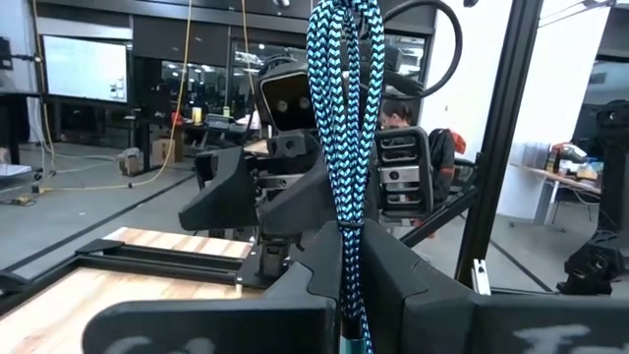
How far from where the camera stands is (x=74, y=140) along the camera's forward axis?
463.5cm

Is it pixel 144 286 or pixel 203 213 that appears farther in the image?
pixel 144 286

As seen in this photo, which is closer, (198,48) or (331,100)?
(331,100)

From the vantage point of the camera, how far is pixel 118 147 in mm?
4738

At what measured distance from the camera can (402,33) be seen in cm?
427.6

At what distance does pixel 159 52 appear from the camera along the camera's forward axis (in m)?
4.062

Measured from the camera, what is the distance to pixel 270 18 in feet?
13.720

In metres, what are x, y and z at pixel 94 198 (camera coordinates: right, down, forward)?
(-2.266, 0.183, 3.205)

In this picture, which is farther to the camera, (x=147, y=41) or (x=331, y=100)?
(x=147, y=41)

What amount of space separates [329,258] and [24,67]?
5.022m

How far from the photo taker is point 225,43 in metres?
4.124

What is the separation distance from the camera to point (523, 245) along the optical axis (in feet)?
10.519

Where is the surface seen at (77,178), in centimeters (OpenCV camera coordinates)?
(-283.9, -1.9, 371.5)

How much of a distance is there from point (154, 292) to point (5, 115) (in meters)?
4.211

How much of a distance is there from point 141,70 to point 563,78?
16.699 feet

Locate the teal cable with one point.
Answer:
(342, 128)

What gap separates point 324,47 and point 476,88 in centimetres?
426.6

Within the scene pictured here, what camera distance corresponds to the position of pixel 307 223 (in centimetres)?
15.5
